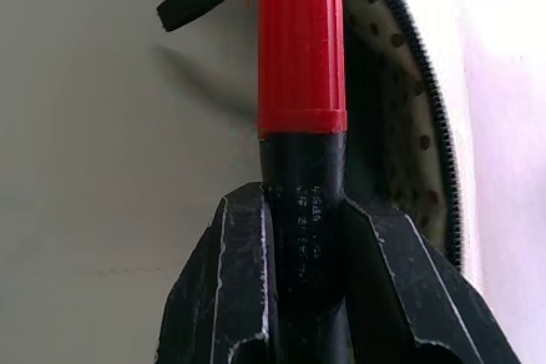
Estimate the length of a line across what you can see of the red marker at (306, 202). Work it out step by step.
Real size ≈ 1.3 cm
Endpoints: (269, 202), (341, 202)
Apparent size = 341 − 269 = 72 px
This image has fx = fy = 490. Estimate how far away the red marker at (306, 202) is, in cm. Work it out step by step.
Distance = focal length × real size ÷ apparent size = 490 × 1.3 ÷ 72 = 8.8 cm
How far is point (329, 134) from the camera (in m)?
0.090
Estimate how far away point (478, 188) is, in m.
0.283
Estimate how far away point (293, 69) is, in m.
0.091
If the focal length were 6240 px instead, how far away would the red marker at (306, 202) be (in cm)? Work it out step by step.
Distance = focal length × real size ÷ apparent size = 6240 × 1.3 ÷ 72 = 112.7 cm
